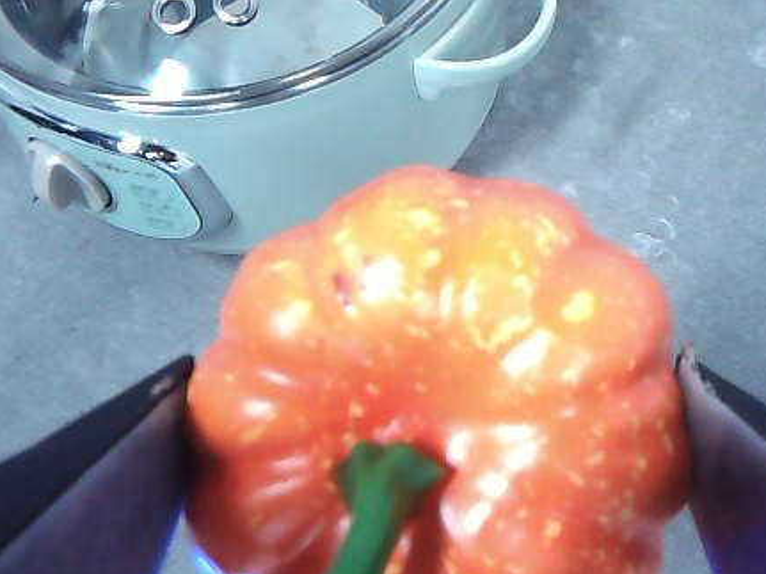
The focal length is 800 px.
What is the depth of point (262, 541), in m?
0.057
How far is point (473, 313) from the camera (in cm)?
10.2
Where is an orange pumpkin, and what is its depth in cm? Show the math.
Location: (441, 388)
Opposite edges: (189, 409), (679, 409)
Size in pixels = 679 - 189 = 490 px
Real size ~ 6.5 cm
Distance from the camera = focal length * real size / size in pixels = 800 * 6.5 / 490 = 10.6 cm
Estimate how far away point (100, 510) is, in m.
0.083
